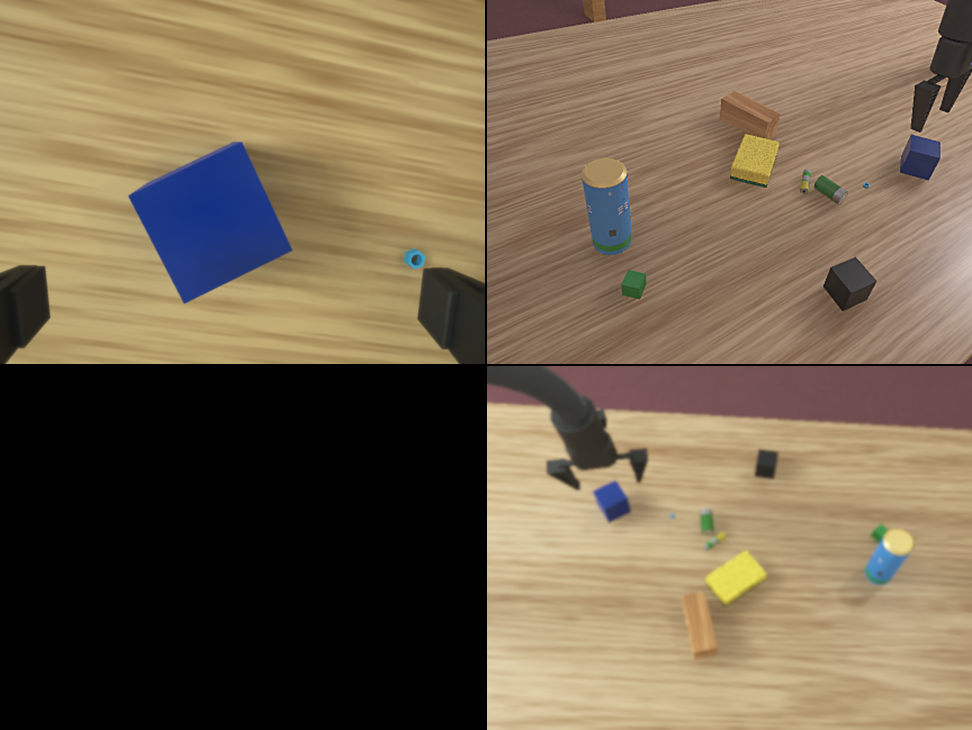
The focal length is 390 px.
1. Find the real distance, not the image one, between the cube located at (x=211, y=221) and the nut located at (x=419, y=259).
5.3 in.
2. Roughly how much farther back than the cube located at (x=211, y=221) is the spot at pixel (x=443, y=117)?
2.3 in.
3. What is the distance between the camera and the nut located at (x=419, y=259)?
8.8 in.
4. Tell me the distance from the camera to the spot at pixel (x=409, y=308).
9.0 in.
